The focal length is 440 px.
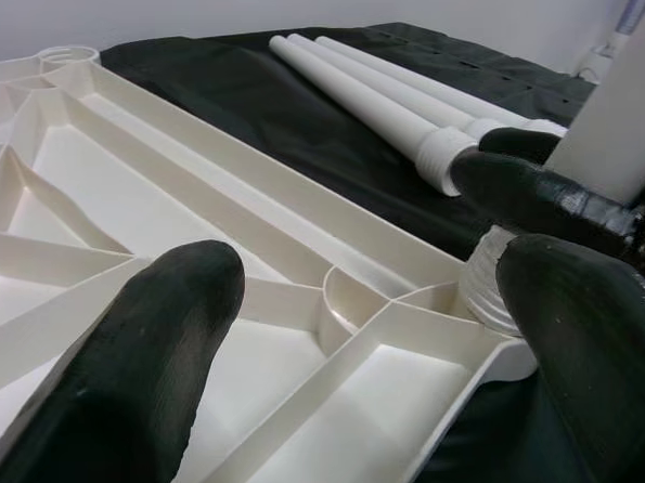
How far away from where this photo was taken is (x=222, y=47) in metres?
0.477

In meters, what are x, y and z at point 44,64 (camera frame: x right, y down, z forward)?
(-0.236, -0.151, 0.366)

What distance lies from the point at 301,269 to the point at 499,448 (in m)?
0.127

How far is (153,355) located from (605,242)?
0.538 feet

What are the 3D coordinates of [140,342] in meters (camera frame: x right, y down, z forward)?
(-0.026, 0.014, 0.062)

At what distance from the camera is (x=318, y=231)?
0.917 feet

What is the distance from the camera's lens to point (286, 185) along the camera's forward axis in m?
0.286

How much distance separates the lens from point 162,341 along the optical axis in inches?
2.55

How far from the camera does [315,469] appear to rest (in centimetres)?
15.5

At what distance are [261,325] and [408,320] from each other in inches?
2.74

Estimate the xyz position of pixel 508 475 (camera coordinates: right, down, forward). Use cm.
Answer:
(7.5, 9.5, 17.3)

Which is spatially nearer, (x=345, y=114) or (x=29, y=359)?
(x=29, y=359)

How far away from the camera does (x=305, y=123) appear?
0.387 m

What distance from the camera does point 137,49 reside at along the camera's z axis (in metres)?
0.442

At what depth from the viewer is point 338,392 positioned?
18.3 centimetres

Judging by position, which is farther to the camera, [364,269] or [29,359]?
[364,269]

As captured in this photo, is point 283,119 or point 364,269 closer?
point 364,269

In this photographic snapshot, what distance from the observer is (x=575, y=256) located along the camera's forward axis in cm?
8.0

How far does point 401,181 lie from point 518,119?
133 mm

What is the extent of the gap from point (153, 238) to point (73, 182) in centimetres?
8.7

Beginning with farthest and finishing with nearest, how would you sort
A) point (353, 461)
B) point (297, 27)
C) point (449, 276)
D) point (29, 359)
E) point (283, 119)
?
point (297, 27), point (283, 119), point (449, 276), point (29, 359), point (353, 461)

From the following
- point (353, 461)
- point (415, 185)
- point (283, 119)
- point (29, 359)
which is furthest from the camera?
point (283, 119)

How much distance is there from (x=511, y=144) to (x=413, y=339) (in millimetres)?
116
